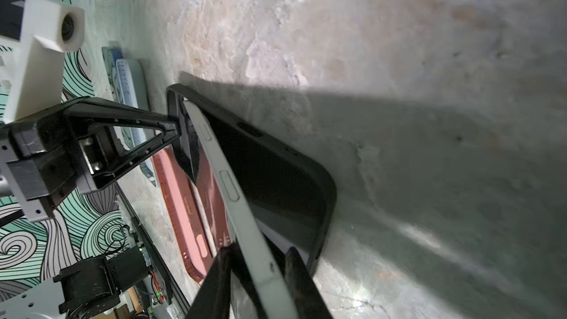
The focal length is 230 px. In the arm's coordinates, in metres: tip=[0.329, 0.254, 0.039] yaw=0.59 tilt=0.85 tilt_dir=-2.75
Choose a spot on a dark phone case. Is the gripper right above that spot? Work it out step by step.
Dark phone case: pixel (287, 183)
Spot straight below the gripper: (294, 227)
Error right in the image ≈ -0.005 m
Error up in the image ≈ 0.020 m
Image right, in the arm's axes = (cos(yaw), sin(yaw)) = (cos(0.59), sin(0.59)) = (0.831, 0.556)
Image up, in the arm's axes = (-sin(yaw), cos(yaw)) = (-0.556, 0.831)
Move = error right × image right + error up × image up = -0.005 × (0.831, 0.556) + 0.020 × (-0.556, 0.831) = (-0.015, 0.014) m
Goal = tip + move = (0.329, 0.254) + (-0.015, 0.014) = (0.314, 0.268) m
Distance to move = √((-0.015)² + 0.014²) = 0.021 m
Lined up (within 0.02 m)? 0.021 ≥ 0.02, so no
